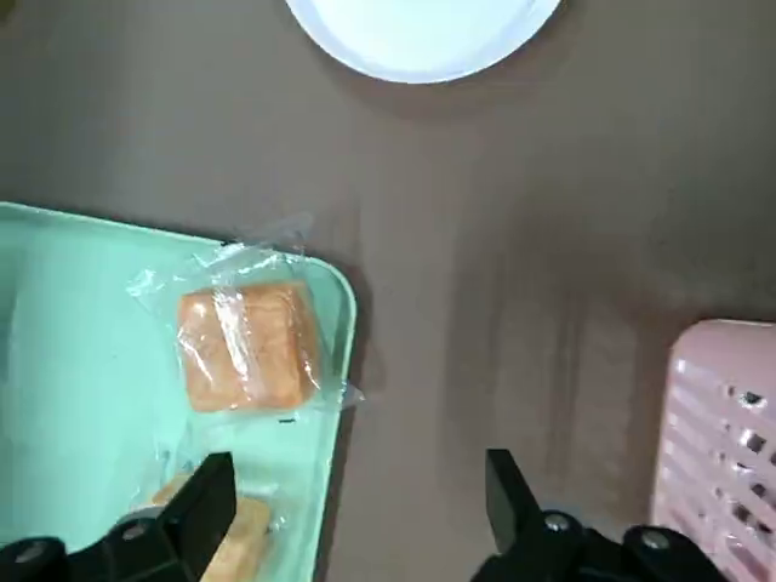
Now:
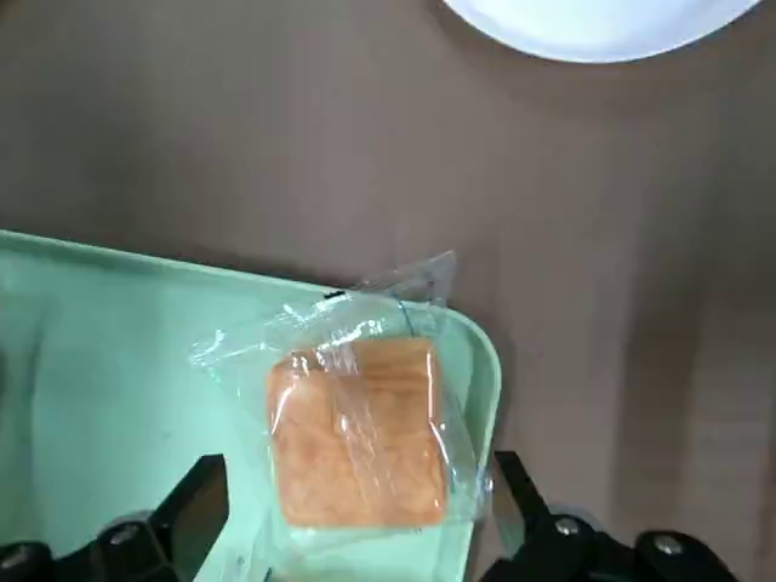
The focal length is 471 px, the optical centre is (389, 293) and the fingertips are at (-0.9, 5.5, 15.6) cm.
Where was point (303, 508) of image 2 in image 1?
[203, 397]
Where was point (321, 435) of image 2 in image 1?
[215, 344]
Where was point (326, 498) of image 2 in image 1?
[219, 389]
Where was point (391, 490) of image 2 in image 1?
[262, 382]
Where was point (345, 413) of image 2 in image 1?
[229, 326]
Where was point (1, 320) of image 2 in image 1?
out of view
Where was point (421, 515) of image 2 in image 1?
[284, 399]
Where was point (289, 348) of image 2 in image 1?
[194, 283]
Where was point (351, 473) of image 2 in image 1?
[235, 371]
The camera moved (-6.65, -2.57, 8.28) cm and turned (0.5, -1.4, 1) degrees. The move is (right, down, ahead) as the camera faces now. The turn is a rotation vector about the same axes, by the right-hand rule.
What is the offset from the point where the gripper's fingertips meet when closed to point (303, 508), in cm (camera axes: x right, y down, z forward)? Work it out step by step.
Match in image 1: (203, 397)
Lens distortion: small
Corrected for the turn = (203, 397) rotated by (-0.5, 1.4, -1) degrees = (218, 403)
Disparity in y = 403 - 508 = -105 px
Pixels from centre = 403 - 293 = 110 px
Depth = (focal length · move down - pixels from centre · move ahead) / disparity = (471 · (-2.57) - 110 · 8.28) / (-105) = (-1210.47 - 910.8) / (-105) = -2121.27 / (-105) = 20.2 cm
Right of the camera = (x - centre x) · depth / focal length = (303 - 389) · 20.2 / 471 = -3.7 cm
Down from the camera = (y - centre y) · depth / focal length = (508 - 293) · 20.2 / 471 = 9.2 cm
Offset = (right, down, depth) - fingertips = (-3.7, 9.2, 20.2) - (-0.9, 5.5, 15.6) = (-2.8, 3.7, 4.6) cm
Is that point where the fingertips would close? no
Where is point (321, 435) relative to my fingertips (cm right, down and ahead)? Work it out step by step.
Match in image 1: (215, 344)
Lens distortion: small
Corrected for the turn = (215, 344) rotated by (-0.5, 1.4, -1) degrees = (229, 351)
Disparity in x = 229 - 321 = -92 px
Pixels from centre = 229 - 389 = -160 px
Depth = (focal length · move right - pixels from centre · move ahead) / disparity = (471 · (-6.65) - (-160) · 8.28) / (-92) = (-3132.15 - (-1324.8)) / (-92) = -1807.35 / (-92) = 19.6 cm
Right of the camera = (x - centre x) · depth / focal length = (321 - 389) · 19.6 / 471 = -2.8 cm
Down from the camera = (y - centre y) · depth / focal length = (435 - 293) · 19.6 / 471 = 5.9 cm
Offset = (right, down, depth) - fingertips = (-2.8, 5.9, 19.6) - (-0.9, 5.5, 15.6) = (-1.9, 0.4, 4.0) cm
Is that point where the fingertips would close? no
